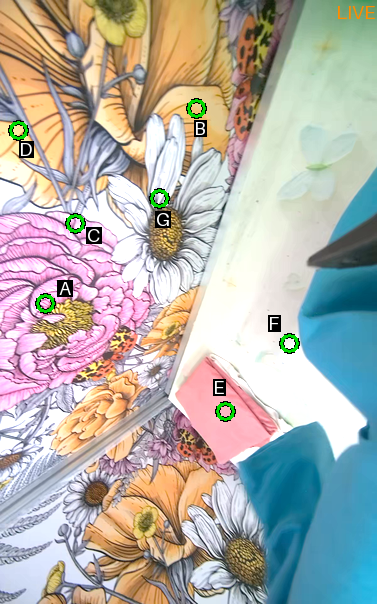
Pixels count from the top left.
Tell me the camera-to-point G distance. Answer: 34.4 cm
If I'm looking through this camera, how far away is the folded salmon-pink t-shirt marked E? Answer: 54.0 cm
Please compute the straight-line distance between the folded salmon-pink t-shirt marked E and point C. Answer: 50.4 cm
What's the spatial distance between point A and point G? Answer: 23.1 cm
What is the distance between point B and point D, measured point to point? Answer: 22.3 cm
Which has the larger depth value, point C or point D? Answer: point C
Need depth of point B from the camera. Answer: 30.3 cm
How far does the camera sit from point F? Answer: 44.0 cm
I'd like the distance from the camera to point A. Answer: 31.1 cm
